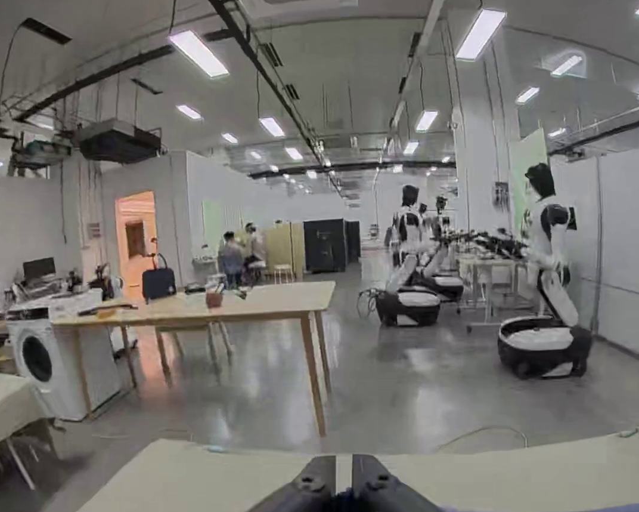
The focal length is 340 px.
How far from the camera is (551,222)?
1889 mm

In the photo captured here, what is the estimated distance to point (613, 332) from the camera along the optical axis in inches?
87.97

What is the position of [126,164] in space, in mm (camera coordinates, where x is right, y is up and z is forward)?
(-4172, 2114, 6542)

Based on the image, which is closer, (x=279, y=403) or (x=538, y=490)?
(x=538, y=490)

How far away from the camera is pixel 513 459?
69.5 centimetres

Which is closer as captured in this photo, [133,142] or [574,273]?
[574,273]

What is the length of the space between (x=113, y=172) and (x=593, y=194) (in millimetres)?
8392

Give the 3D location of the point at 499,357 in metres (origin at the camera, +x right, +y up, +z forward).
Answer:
(1.396, -0.746, 2.287)

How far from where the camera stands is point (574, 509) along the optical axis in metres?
0.45

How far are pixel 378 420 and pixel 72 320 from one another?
6.397 ft

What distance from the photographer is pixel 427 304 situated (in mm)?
3410

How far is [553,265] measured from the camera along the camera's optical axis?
1.87 metres

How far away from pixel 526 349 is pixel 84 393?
303.5cm

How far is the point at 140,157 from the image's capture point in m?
6.48

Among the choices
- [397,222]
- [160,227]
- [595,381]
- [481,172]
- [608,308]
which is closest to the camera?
[595,381]

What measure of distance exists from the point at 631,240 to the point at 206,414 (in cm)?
358.6

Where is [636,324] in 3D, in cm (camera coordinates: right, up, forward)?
(263.6, -44.3, 194.8)

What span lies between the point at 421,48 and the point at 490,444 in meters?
5.64

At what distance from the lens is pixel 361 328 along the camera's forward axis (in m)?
3.73

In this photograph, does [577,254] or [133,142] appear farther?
[133,142]

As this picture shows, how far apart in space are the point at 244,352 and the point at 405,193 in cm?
239.2

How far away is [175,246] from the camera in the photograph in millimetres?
6594

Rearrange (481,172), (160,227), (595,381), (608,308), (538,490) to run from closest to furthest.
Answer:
(538,490), (595,381), (608,308), (481,172), (160,227)
